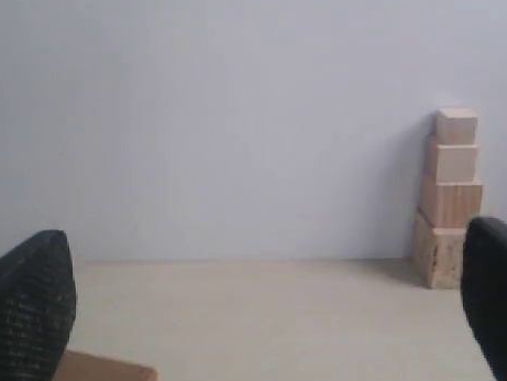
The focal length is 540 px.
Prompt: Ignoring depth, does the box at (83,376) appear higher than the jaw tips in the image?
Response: no

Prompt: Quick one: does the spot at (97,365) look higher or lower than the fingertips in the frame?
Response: lower

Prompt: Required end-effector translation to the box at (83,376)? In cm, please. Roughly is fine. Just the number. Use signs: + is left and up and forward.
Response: 14, -27, 23

